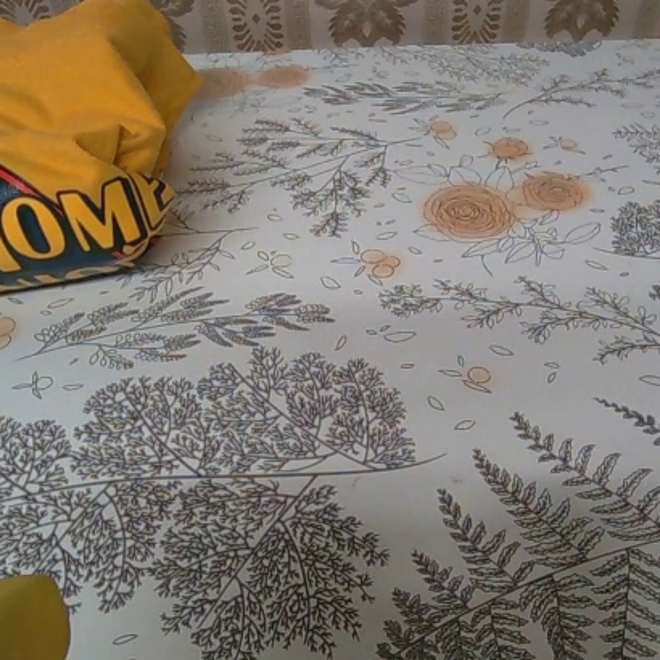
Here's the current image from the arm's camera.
Looking at the image, is the cloth at column 10, row 153 situated on the gripper's left or right?
Answer: Left
Tell me the distance from the viewpoint to the cloth at column 10, row 153.
Answer: 203 millimeters
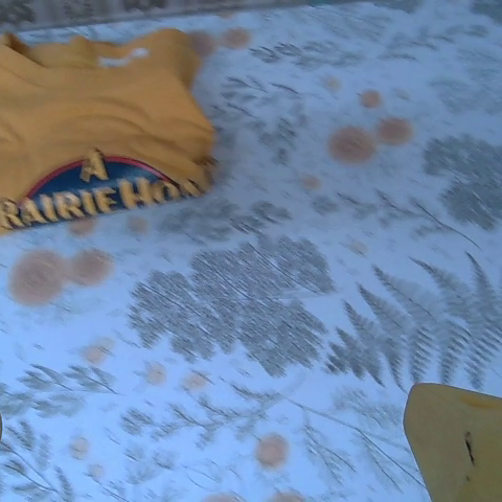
Looking at the image, is the orange cloth at column 40, row 135 situated on the gripper's left or right?
Answer: Left
Tell me the distance from the viewpoint to the orange cloth at column 40, row 135.
Answer: 311 millimeters
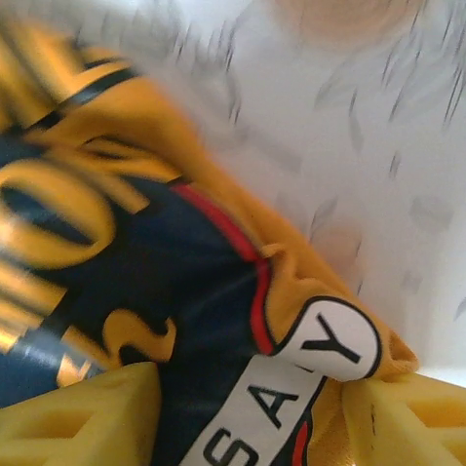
Looking at the image, is the cloth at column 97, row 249 situated on the gripper's left or right?
Answer: Left
Tell me the distance from the viewpoint to the cloth.
Answer: 76 millimeters
